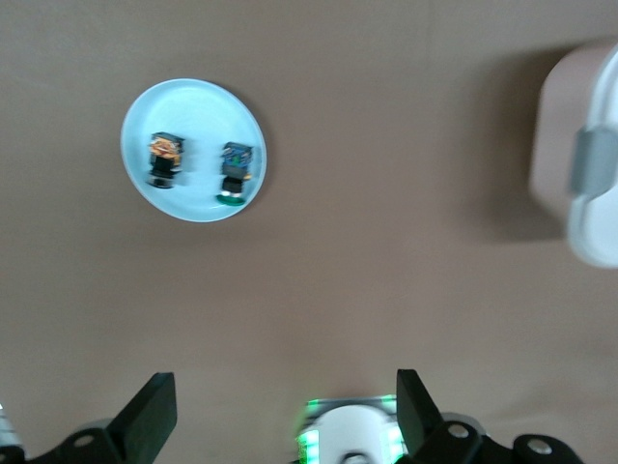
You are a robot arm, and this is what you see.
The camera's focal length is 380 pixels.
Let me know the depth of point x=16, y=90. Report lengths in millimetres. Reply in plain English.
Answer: It's about 468 millimeters away.
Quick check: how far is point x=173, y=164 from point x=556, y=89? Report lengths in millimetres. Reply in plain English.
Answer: Approximately 461 millimeters.
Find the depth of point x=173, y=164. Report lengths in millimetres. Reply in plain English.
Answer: 483 millimeters from the camera.
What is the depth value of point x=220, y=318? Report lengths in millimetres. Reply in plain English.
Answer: Approximately 606 millimeters.
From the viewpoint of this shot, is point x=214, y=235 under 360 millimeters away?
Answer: no
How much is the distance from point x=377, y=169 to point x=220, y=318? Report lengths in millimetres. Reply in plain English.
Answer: Around 340 millimeters.
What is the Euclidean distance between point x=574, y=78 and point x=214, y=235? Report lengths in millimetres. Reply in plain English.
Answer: Best guess: 468 millimeters.
